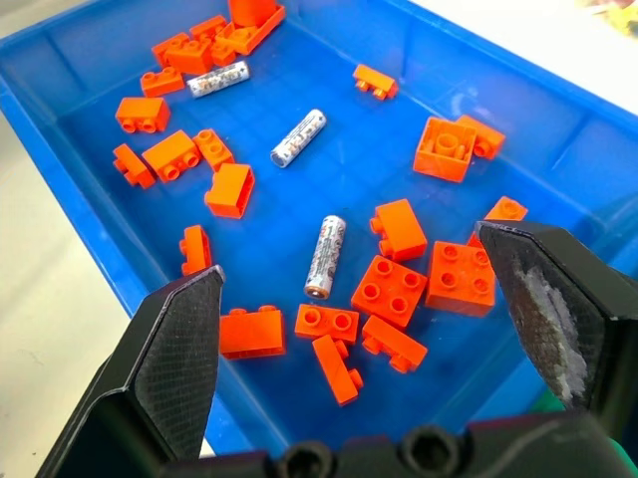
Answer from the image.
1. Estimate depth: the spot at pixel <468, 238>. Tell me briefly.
The camera sees the spot at pixel <468, 238> at a depth of 21.9 centimetres.
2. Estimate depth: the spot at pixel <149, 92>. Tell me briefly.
The camera sees the spot at pixel <149, 92> at a depth of 28.4 centimetres.
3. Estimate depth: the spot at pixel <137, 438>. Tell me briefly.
The camera sees the spot at pixel <137, 438> at a depth of 6.2 centimetres.
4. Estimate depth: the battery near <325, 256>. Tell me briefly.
The camera sees the battery near <325, 256> at a depth of 20.7 centimetres.
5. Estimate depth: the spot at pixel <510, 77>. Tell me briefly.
The camera sees the spot at pixel <510, 77> at a depth of 21.2 centimetres.
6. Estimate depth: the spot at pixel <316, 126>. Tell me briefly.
The camera sees the spot at pixel <316, 126> at a depth of 26.2 centimetres.
